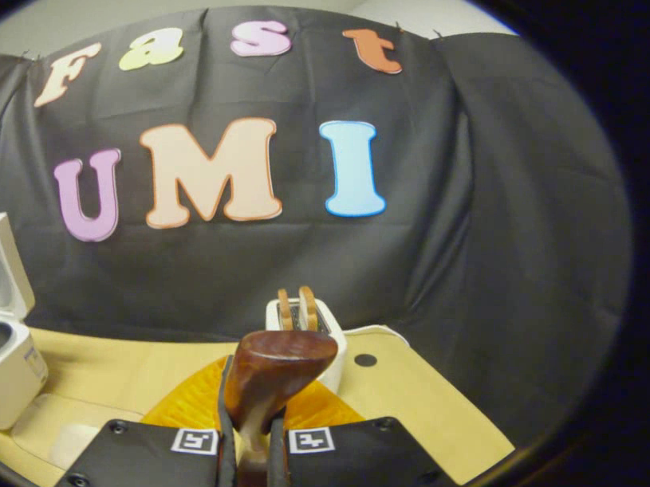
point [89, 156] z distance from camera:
18 inches
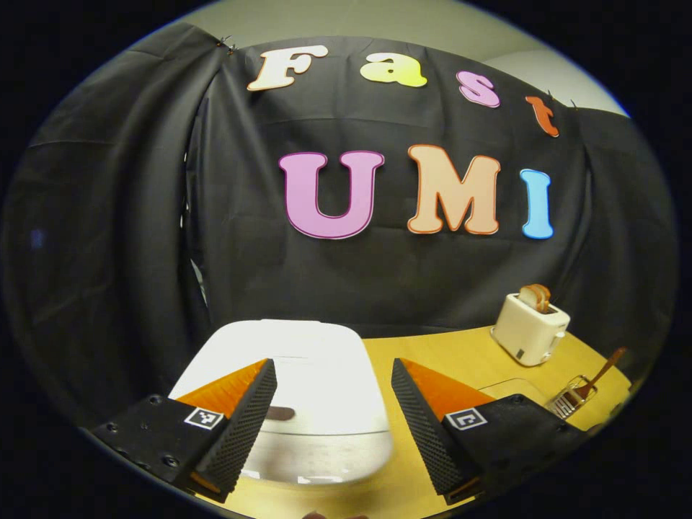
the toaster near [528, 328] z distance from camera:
16 inches
